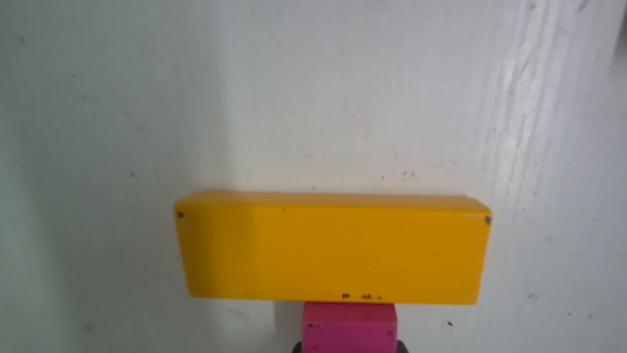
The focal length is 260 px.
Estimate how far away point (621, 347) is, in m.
0.102
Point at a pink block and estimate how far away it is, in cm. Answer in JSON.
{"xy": [349, 333], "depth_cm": 7.5}
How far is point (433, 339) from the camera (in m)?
0.103
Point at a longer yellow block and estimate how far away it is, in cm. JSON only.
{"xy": [280, 246], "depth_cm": 7.6}
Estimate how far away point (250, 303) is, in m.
0.100
